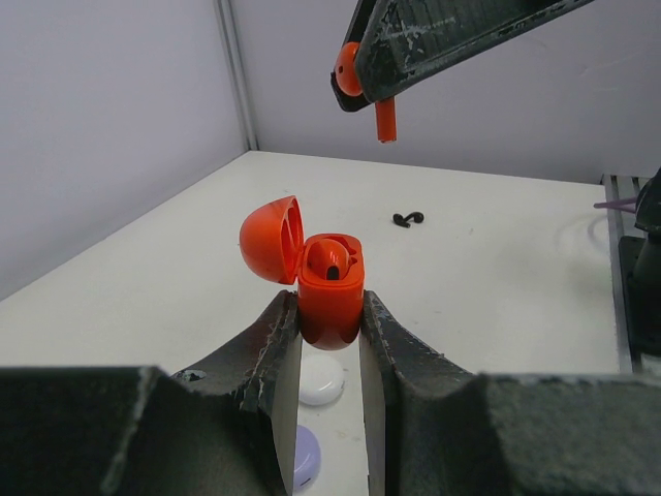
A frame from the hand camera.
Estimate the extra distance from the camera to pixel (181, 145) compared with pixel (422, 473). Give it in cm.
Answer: 74 cm
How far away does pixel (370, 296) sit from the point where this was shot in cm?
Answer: 14 cm
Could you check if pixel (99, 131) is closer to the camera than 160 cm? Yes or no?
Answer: Yes
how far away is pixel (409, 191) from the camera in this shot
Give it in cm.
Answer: 68 cm
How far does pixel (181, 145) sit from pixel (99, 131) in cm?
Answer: 17 cm
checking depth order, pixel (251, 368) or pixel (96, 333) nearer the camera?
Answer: Pixel (251, 368)
